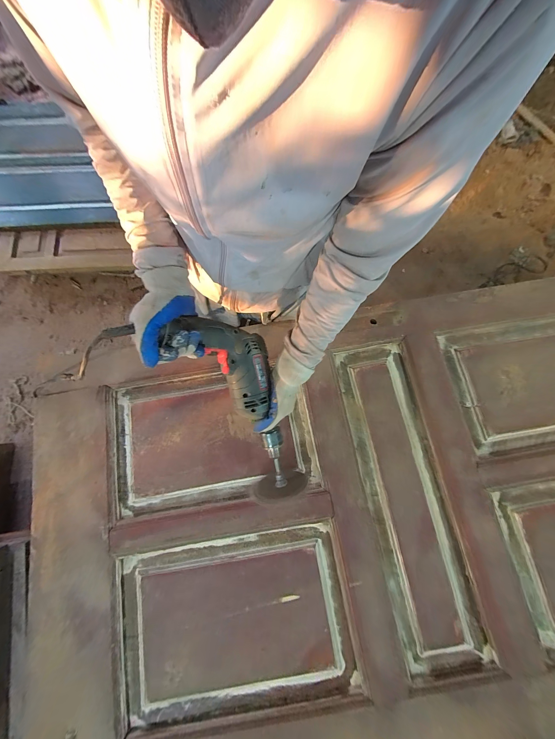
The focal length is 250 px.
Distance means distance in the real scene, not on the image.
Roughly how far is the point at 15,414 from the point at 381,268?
1.877m

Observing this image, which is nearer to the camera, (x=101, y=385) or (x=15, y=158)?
(x=101, y=385)

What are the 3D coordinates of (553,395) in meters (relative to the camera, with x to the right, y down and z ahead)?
(0.618, 0.058, 0.565)

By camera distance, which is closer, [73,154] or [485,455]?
[485,455]

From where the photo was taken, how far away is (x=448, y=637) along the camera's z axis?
470 mm

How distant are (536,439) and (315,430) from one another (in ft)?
1.604

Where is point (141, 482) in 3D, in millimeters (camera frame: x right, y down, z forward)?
(-289, 240, 535)

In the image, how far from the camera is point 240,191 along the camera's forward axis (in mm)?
195

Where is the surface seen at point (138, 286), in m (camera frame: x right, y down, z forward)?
(-0.825, -0.496, 1.501)

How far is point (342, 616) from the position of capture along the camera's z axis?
0.485 m

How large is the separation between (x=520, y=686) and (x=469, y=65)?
0.846 metres

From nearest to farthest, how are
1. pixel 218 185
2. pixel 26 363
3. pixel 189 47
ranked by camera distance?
pixel 189 47
pixel 218 185
pixel 26 363

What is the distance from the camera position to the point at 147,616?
0.488m

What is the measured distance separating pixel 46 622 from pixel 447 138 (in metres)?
0.919

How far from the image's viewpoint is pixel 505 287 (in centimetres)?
62.8

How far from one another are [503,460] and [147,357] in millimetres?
722

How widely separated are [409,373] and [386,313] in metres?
0.155

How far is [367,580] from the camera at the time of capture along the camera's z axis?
19.19 inches

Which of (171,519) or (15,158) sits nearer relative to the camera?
(171,519)

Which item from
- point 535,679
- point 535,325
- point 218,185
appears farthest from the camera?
point 535,325

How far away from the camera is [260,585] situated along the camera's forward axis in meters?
0.499

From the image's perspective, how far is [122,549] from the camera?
0.511 metres

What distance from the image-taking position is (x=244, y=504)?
52.0 cm
